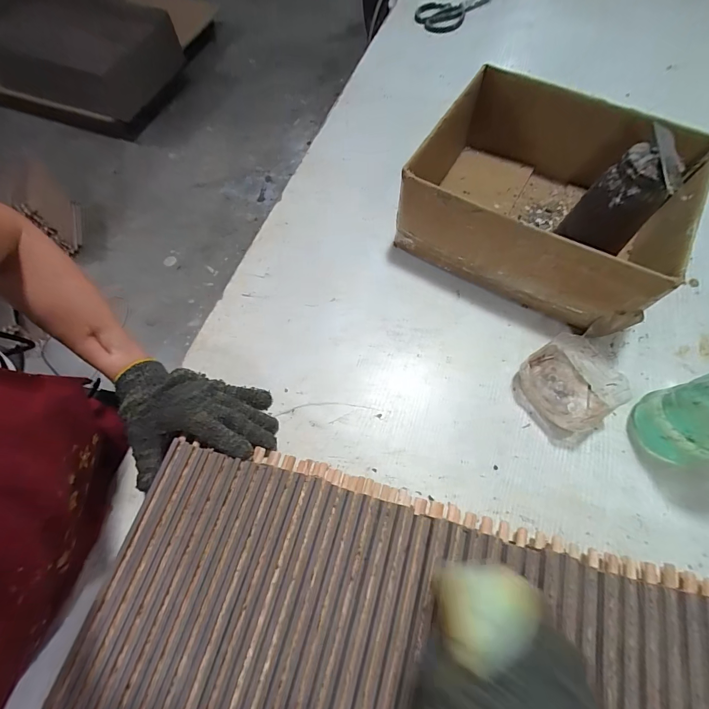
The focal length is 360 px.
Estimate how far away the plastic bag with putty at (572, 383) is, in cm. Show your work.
Edge pixels: (531, 353), (601, 424)
Real size ≈ 11.7 cm
Size in the image = √((601 - 531)² + (424 - 353)²) = 100 px
Depth = focal length · real size / size in the image = 360 · 11.7 / 100 = 42.1 cm
